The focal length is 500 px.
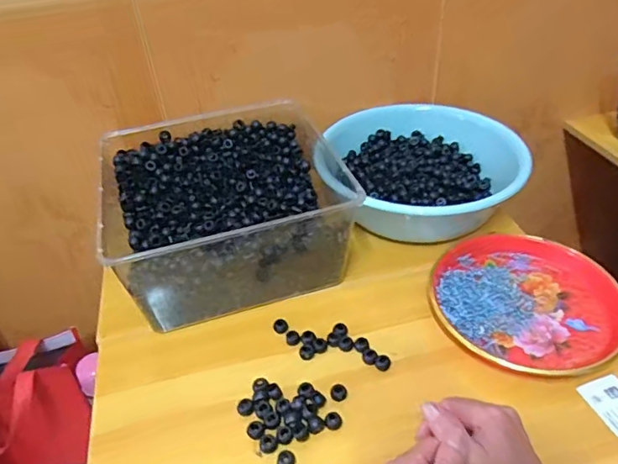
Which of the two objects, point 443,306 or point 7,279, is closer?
point 443,306

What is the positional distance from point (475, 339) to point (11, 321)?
77.9cm

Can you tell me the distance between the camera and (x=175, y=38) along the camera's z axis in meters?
0.712

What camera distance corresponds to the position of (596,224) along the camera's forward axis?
1.452 m

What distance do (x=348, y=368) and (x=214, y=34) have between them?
1.655 ft

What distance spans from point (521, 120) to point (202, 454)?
84.6 cm

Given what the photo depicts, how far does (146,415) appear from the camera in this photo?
0.523 meters

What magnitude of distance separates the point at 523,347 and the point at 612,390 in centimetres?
9.2

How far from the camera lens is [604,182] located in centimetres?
136.1

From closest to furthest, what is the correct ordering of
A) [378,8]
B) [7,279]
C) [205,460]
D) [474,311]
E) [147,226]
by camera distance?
[205,460] < [474,311] < [147,226] < [378,8] < [7,279]

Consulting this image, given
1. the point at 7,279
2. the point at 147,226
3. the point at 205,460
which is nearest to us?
the point at 205,460

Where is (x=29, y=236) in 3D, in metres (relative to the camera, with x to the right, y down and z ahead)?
(-0.463, 0.008, 0.834)

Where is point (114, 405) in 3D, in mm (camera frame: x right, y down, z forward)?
(-205, 182, 529)

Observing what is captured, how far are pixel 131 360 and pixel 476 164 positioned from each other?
58.1 cm

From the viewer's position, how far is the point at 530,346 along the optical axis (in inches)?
22.30

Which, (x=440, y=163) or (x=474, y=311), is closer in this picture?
(x=474, y=311)

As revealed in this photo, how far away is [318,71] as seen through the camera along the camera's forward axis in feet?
2.604

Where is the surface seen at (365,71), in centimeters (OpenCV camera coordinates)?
(9.0, -25.6, 79.9)

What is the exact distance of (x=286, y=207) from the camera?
71.3 centimetres

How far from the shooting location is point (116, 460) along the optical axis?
490 mm

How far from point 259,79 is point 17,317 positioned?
58.9 cm

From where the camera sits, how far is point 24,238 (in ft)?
2.738

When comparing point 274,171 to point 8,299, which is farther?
point 8,299
